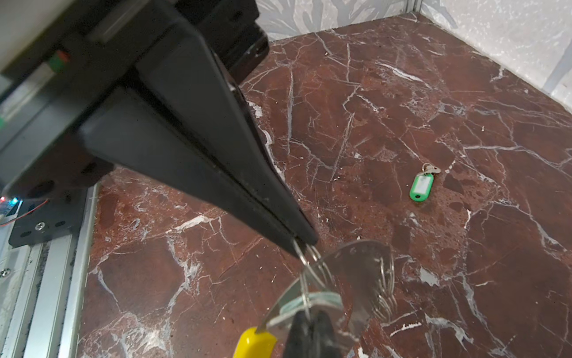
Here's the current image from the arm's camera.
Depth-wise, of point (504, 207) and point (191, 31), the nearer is point (191, 31).
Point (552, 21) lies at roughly 460 mm from the camera.
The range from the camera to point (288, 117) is 484 mm.
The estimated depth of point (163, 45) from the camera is 87 mm.
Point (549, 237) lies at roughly 320 mm from the camera.
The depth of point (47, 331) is 313 mm.
